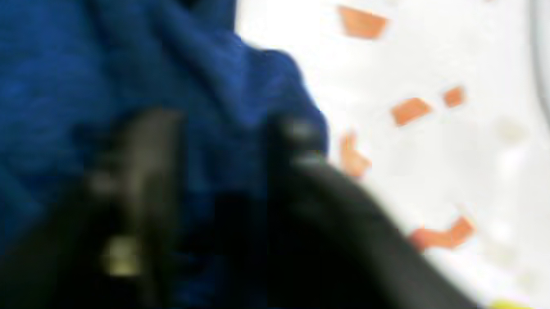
Guess how far point (465, 220) is from the lens.
12.7 centimetres.

How far from the camera would you say point (476, 206) is?
12.7 centimetres.

Checking: how far is point (460, 181) from my camera right now?
12.7 centimetres.

Does the counter at (428, 51) fall at a range of less than 10 centimetres from the camera? Write 1 for yes and 0 for no.
0

